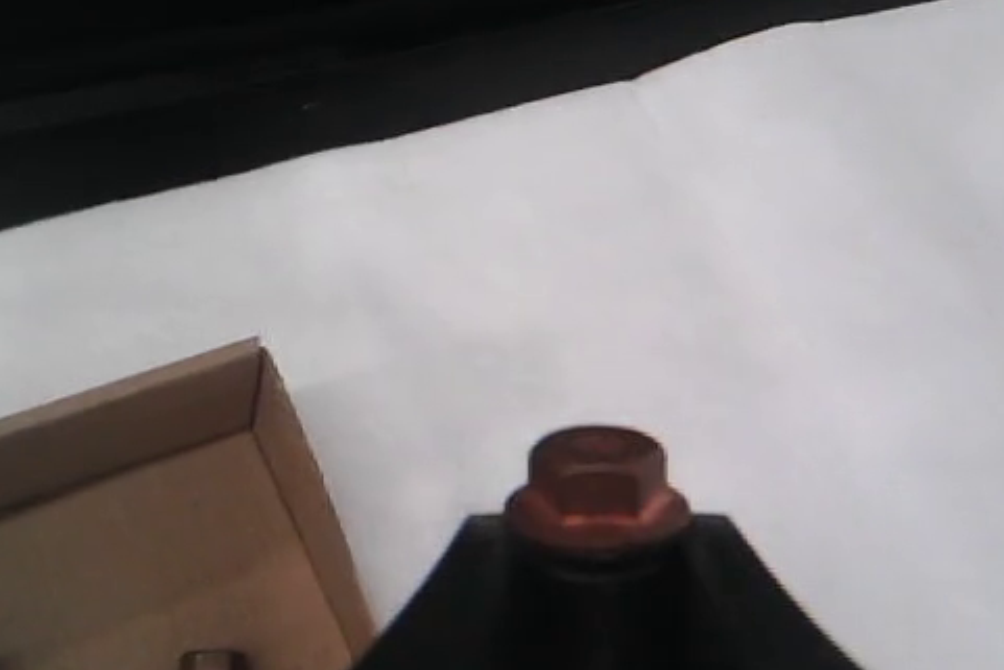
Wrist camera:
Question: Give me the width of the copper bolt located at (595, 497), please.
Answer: approx. 1.7 centimeters

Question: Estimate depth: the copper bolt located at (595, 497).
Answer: approx. 10.7 centimeters

